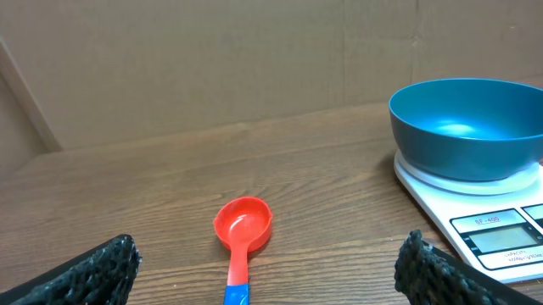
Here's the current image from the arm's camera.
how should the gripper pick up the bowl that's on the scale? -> Pinch it by the rim and lift straight up so the scale doesn't get dragged or pressed.
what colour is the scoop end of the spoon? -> The scoop end of the spoon is red.
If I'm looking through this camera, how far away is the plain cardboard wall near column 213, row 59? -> 55.2 cm.
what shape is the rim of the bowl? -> The bowl's rim is round.
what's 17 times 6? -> 17 times 6 is 102.
